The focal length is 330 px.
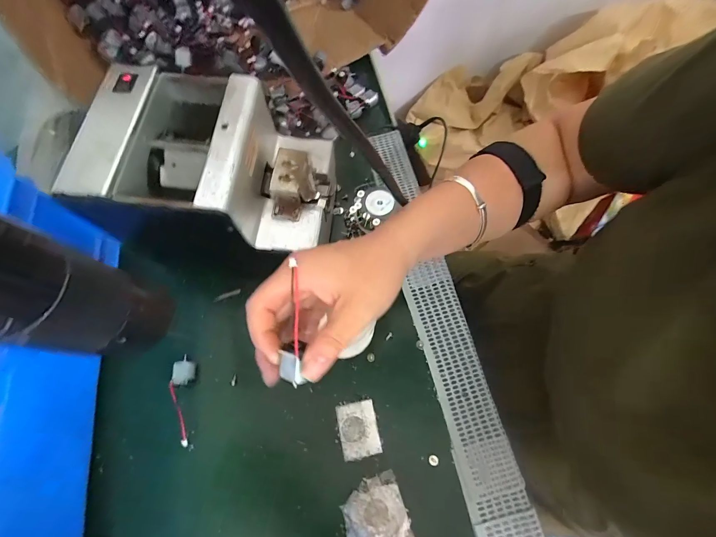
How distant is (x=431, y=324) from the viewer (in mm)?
337

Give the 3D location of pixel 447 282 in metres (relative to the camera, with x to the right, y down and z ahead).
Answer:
(0.096, 0.015, 0.349)

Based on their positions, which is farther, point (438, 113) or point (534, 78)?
point (438, 113)

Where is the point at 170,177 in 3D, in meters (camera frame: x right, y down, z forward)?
(-0.152, -0.074, 0.264)

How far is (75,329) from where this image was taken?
0.374 ft

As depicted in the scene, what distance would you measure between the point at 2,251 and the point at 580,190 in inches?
13.79

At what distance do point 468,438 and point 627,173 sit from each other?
0.831ft

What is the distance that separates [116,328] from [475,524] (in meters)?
0.316

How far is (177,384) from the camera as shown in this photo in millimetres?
305

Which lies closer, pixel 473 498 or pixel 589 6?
pixel 473 498

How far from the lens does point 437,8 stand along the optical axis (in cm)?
63.5

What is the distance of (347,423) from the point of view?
0.305 metres

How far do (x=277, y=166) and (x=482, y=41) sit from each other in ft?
2.539

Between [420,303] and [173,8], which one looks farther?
[173,8]

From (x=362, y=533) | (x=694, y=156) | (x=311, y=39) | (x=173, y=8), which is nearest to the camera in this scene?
(x=694, y=156)

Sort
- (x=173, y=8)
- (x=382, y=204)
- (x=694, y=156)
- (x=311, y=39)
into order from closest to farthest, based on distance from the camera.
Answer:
(x=694, y=156) → (x=382, y=204) → (x=173, y=8) → (x=311, y=39)

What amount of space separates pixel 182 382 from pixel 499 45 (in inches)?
38.66

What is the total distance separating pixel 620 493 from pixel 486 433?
12.0 cm

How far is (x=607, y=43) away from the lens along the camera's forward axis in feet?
1.927

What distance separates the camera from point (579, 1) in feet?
2.230

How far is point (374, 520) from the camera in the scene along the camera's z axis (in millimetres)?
278

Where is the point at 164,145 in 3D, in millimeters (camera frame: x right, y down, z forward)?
(-153, -97, 258)

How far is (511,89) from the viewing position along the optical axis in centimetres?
83.3
